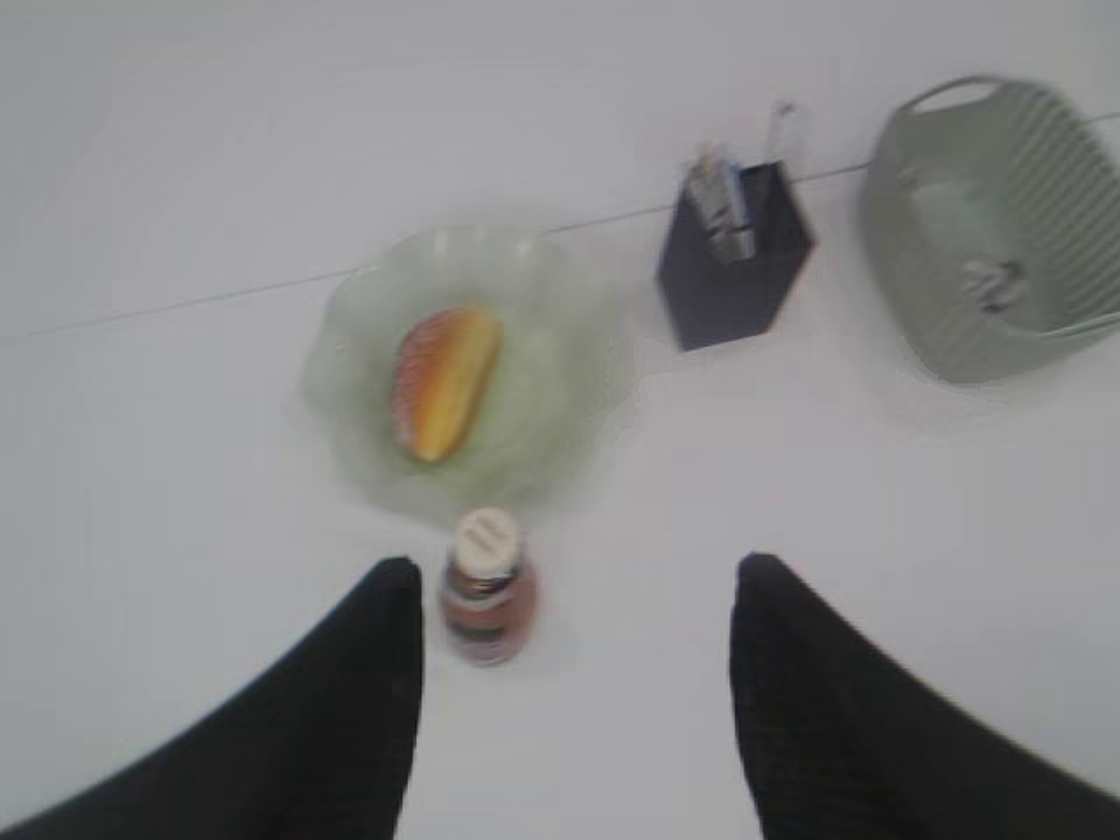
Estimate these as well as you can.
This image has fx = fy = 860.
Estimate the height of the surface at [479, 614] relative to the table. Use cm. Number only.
10.2
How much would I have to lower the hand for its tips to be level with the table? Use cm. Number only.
43.5
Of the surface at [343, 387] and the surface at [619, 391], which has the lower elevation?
surface at [619, 391]
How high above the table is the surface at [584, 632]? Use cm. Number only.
0.0
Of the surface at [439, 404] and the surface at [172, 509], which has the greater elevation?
surface at [439, 404]
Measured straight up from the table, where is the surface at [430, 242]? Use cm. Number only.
4.7
